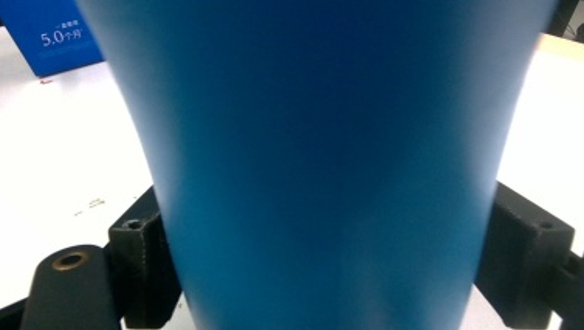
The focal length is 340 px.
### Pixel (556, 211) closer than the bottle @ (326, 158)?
No.

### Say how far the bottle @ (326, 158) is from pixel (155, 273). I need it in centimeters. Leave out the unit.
4.7

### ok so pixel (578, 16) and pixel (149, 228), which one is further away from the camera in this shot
pixel (578, 16)

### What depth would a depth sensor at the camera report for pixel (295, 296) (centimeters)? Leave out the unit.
6.4

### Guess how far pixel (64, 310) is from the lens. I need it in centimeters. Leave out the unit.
5.1

